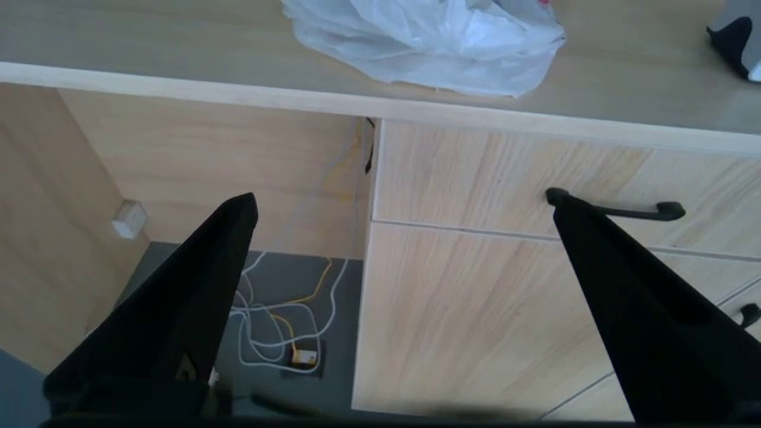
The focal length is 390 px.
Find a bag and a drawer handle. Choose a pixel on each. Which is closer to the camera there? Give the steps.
Bag: pixel (469, 46), depth: about 25.0 cm
Drawer handle: pixel (672, 212), depth: about 34.5 cm
Depths: 25.0 < 34.5
Closer: bag
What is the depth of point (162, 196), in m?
1.078
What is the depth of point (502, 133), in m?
0.304
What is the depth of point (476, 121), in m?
0.299
